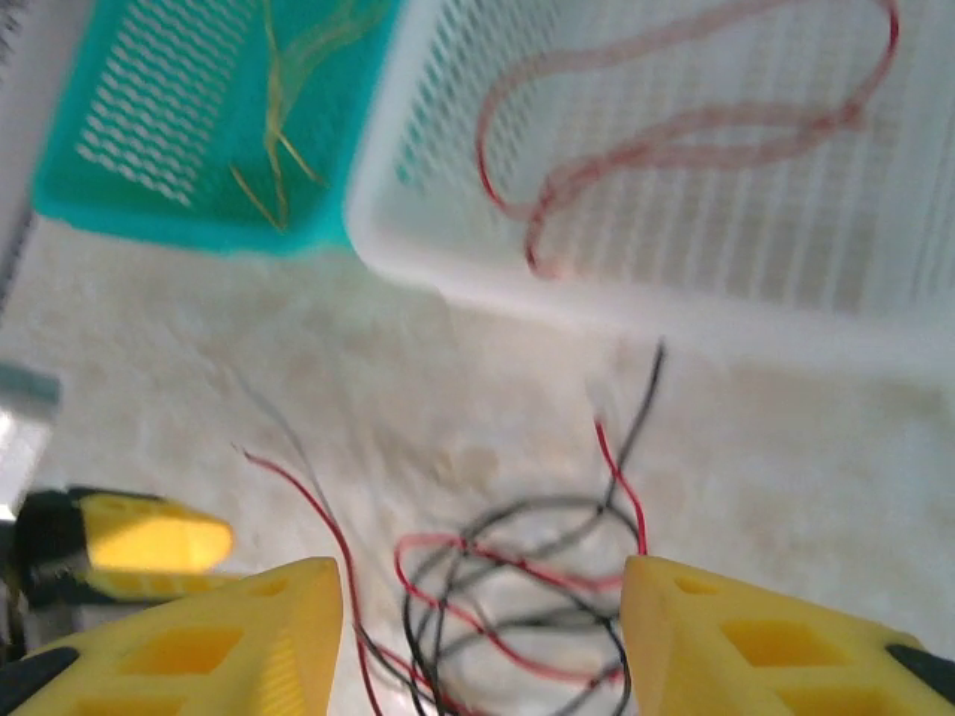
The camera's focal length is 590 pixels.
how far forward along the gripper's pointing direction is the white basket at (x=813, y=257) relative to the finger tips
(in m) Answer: 0.201 meters
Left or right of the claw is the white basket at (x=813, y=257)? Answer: Right
